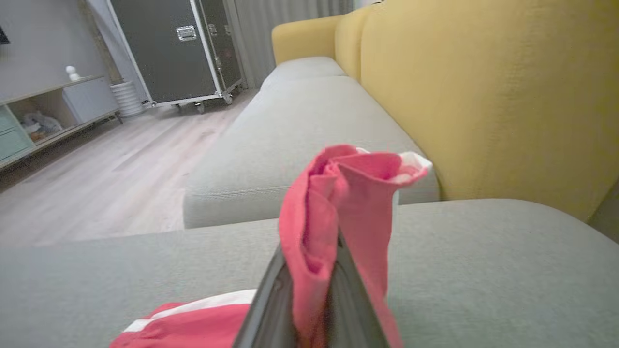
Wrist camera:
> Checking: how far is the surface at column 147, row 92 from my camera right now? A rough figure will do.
In this image, the depth of the surface at column 147, row 92 is roughly 2.23 m.
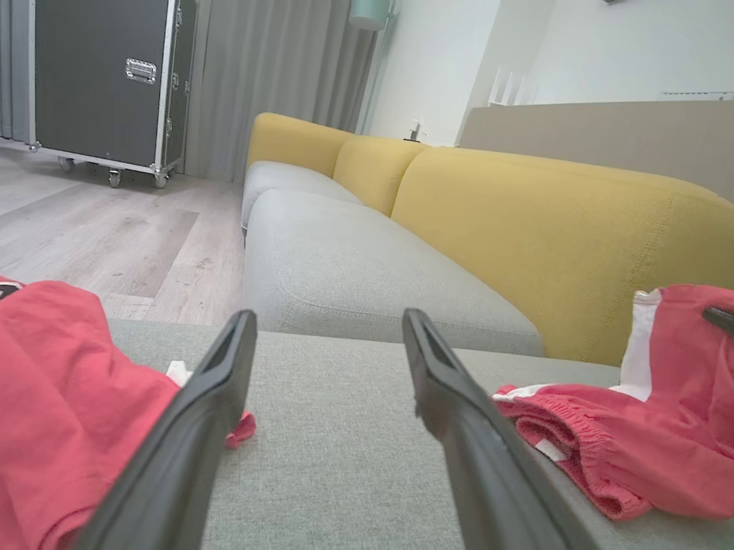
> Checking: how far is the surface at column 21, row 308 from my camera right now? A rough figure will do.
In this image, the depth of the surface at column 21, row 308 is roughly 0.18 m.
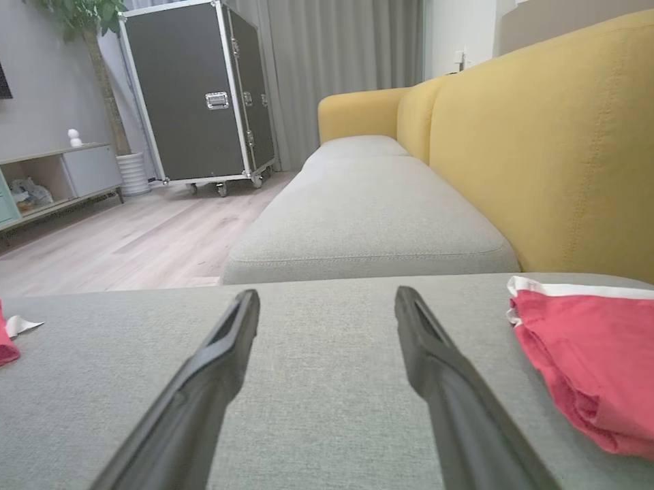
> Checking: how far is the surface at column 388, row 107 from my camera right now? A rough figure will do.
In this image, the depth of the surface at column 388, row 107 is roughly 2.55 m.
